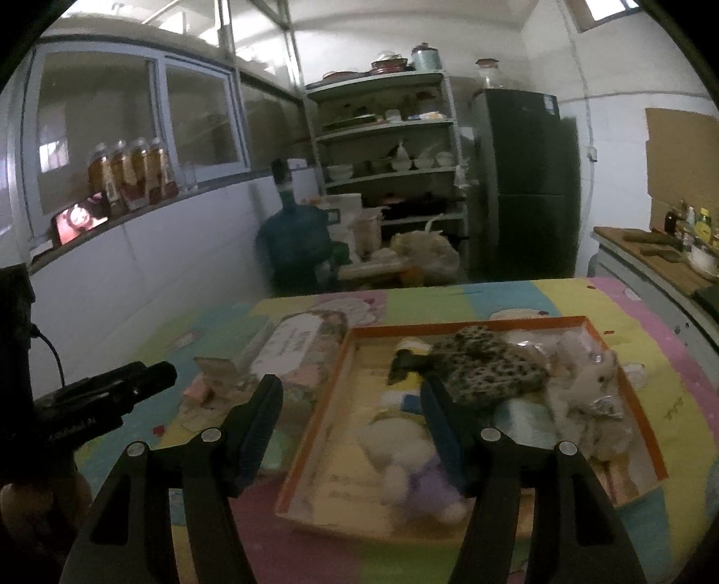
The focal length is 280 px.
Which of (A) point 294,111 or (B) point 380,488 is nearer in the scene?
(B) point 380,488

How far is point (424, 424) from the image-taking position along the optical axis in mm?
195

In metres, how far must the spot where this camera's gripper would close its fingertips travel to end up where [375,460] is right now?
0.081

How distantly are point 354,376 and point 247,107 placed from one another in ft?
4.722

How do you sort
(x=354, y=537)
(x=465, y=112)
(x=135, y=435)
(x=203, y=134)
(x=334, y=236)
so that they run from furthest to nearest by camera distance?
(x=465, y=112), (x=334, y=236), (x=203, y=134), (x=135, y=435), (x=354, y=537)

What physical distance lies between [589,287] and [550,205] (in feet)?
5.112

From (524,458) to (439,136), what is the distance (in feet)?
7.079

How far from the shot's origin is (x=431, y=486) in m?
0.137

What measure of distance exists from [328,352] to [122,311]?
0.469 meters

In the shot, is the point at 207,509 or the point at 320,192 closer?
the point at 207,509

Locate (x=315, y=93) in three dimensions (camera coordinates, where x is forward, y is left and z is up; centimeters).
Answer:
(149.8, 26.8, 148.1)

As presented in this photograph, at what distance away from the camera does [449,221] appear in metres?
1.850

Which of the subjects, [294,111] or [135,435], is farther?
[294,111]

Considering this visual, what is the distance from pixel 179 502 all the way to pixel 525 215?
2008 mm

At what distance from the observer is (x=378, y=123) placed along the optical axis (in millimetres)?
1540

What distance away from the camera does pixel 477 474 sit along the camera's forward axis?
0.202 ft

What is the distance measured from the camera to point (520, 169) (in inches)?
53.36

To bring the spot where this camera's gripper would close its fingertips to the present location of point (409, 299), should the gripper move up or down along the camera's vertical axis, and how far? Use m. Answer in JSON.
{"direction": "up", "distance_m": 0.047}

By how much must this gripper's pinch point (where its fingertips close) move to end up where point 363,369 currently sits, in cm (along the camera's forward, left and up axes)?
(16.9, -0.9, -3.3)

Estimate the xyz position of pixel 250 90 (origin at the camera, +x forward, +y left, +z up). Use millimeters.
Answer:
(1065, 553, 1155)

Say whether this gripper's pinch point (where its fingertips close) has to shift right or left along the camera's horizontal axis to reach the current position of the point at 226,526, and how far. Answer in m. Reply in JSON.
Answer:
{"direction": "left", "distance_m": 0.029}

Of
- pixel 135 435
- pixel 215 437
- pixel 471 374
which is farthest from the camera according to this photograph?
pixel 135 435

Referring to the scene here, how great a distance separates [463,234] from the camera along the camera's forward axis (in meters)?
1.838

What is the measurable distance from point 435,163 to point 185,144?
5.058ft

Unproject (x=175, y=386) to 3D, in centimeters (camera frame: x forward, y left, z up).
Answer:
(32.9, 25.9, -11.6)

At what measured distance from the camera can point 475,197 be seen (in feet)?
5.987

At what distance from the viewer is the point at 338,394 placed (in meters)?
0.266
